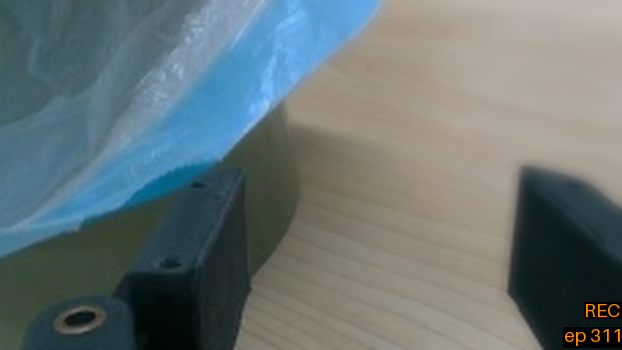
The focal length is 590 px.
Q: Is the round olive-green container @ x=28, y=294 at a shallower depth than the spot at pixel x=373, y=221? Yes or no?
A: Yes
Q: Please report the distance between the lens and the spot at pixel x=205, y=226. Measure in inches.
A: 3.3in
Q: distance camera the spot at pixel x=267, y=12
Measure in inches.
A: 6.5in
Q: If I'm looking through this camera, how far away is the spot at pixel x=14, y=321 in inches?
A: 8.0in
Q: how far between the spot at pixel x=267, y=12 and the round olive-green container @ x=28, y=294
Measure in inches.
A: 4.7in
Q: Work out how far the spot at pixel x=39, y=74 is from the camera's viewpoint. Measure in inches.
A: 6.0in
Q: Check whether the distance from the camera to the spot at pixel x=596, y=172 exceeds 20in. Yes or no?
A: No
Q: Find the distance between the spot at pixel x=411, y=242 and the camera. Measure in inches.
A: 8.8in
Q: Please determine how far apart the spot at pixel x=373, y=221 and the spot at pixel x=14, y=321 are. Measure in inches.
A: 5.3in
